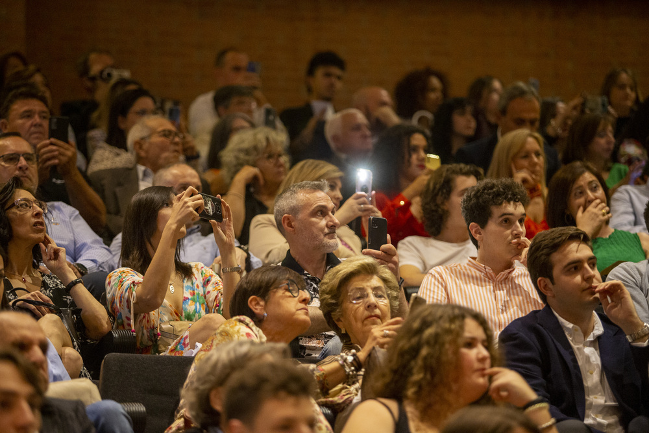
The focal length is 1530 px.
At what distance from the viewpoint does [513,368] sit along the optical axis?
492 cm

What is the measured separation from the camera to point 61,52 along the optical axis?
1188cm

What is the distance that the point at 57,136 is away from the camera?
7.94 meters

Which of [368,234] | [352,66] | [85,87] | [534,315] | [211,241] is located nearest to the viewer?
[534,315]

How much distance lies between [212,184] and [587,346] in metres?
4.11

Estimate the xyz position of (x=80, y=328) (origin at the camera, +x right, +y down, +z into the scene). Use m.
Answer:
(-0.89, 0.41, 5.62)

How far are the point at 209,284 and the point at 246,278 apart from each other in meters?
1.17

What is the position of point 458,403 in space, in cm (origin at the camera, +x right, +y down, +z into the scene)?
(34, 47, 389)

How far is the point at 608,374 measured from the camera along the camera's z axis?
16.8 ft

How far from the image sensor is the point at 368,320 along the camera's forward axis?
5.18m

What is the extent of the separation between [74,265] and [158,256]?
1.15 meters

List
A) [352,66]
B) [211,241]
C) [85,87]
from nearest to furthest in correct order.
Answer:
[211,241] → [85,87] → [352,66]

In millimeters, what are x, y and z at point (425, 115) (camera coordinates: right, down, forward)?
(758, -760, 11508)

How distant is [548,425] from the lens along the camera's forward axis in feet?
13.0

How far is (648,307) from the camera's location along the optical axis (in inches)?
243

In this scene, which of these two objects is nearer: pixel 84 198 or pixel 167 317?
pixel 167 317

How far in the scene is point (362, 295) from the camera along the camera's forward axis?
5320mm

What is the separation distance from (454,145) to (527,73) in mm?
3329

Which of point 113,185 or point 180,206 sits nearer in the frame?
point 180,206

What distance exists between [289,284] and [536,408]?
1.34 metres

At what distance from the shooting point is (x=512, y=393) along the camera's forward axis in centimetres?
389

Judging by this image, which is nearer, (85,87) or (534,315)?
(534,315)

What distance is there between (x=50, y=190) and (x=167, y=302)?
217 centimetres
